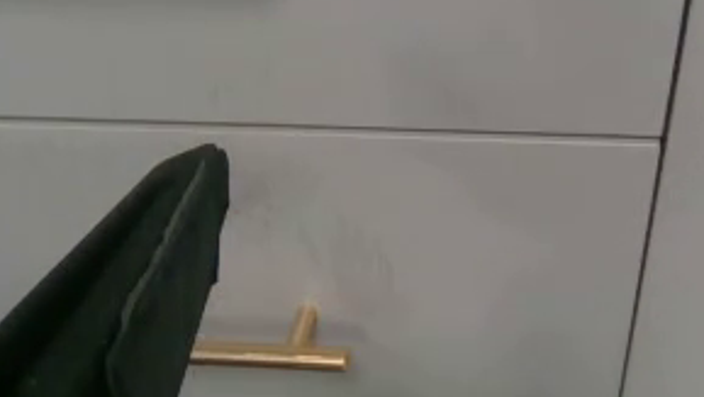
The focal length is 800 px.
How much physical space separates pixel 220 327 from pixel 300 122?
152 millimetres

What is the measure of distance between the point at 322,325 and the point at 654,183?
0.188 metres

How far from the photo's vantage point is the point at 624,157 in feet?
1.074

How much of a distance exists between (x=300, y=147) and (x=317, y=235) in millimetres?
55

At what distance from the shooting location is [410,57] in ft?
1.007

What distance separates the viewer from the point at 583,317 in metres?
0.409

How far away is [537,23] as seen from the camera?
289mm

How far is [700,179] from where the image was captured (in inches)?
13.18

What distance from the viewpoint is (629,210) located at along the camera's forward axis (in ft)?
1.145

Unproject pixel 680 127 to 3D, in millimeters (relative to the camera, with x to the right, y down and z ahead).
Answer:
(136, -30, 316)

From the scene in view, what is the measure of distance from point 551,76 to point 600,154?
0.150ft

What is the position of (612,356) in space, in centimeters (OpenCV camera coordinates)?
(14.4, 8.8, 43.1)

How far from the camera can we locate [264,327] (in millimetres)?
437

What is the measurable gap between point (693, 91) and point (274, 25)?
165mm

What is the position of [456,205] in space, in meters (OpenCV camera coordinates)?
(0.048, 0.003, 0.360)

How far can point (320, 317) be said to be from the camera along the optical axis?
428mm

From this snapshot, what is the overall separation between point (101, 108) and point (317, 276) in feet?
0.422

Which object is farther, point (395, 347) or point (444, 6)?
point (395, 347)

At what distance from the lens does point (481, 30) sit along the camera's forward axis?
0.965 feet

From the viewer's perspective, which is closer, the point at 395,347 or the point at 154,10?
the point at 154,10
